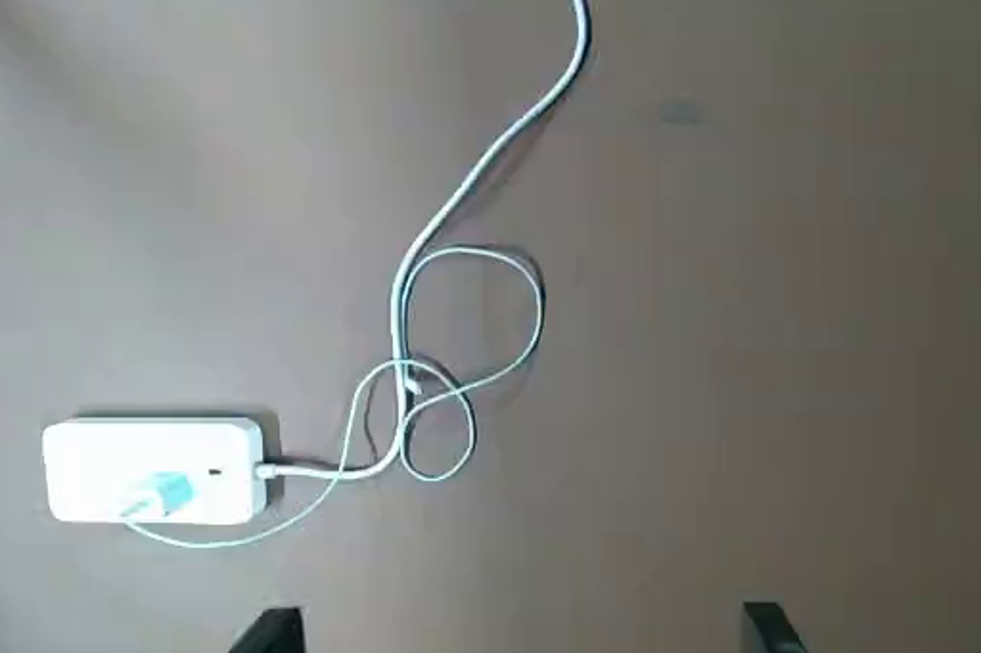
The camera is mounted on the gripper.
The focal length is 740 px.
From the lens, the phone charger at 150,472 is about 628 mm away.
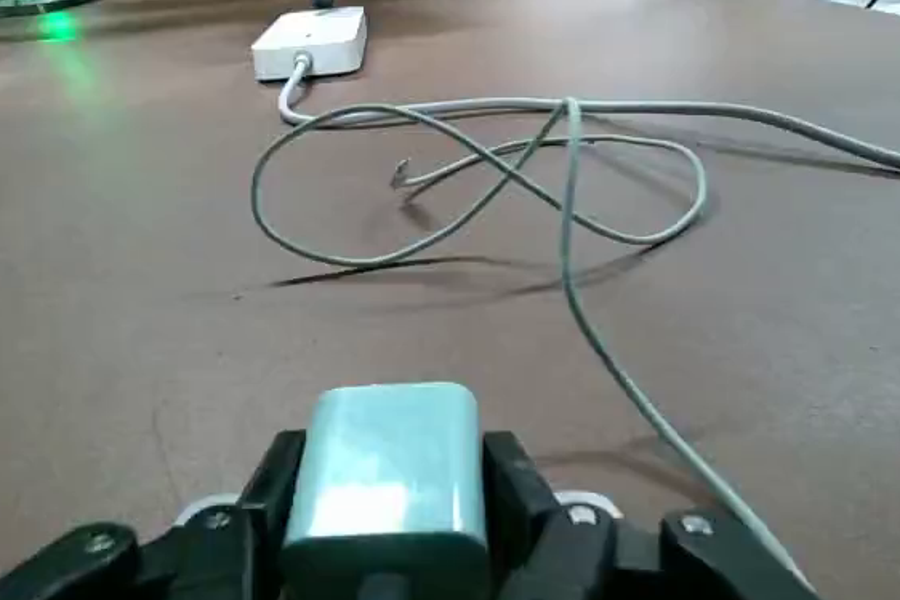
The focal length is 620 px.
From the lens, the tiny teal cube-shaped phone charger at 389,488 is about 127 mm away.
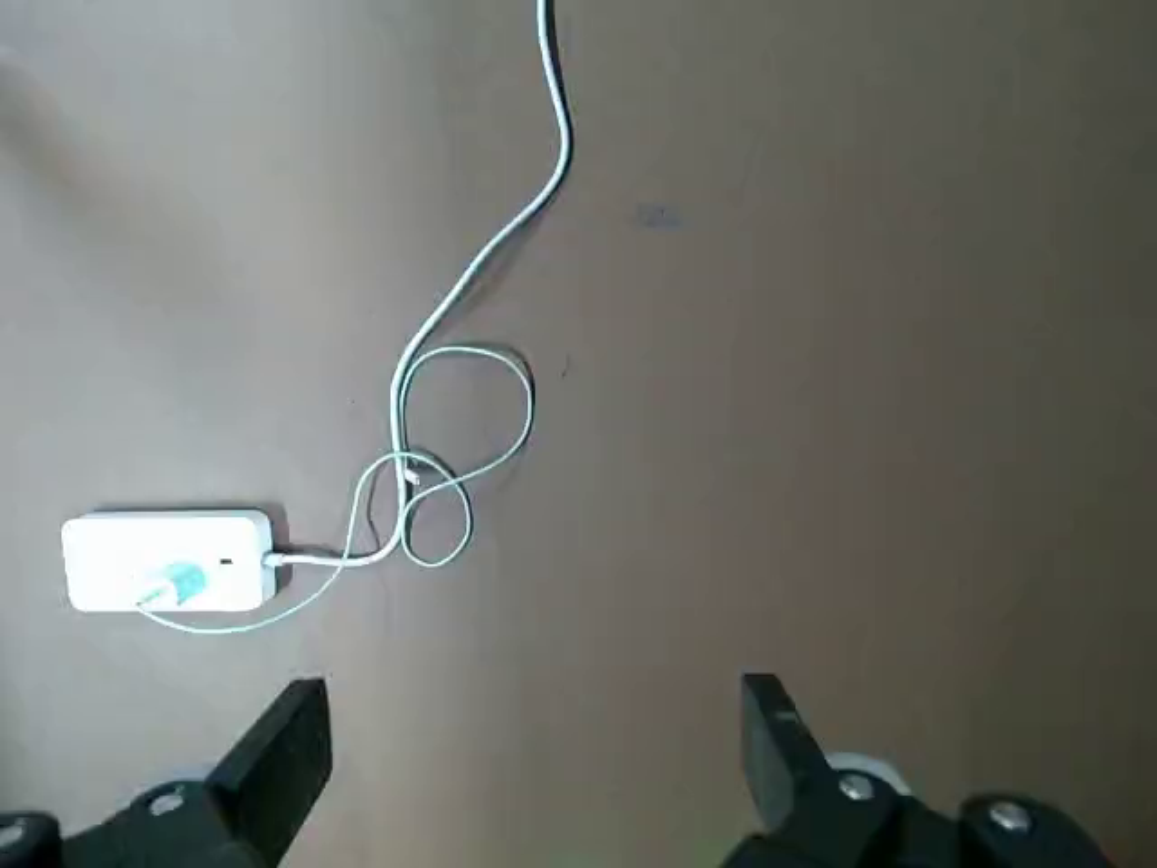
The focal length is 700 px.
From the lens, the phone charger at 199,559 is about 625 mm away.
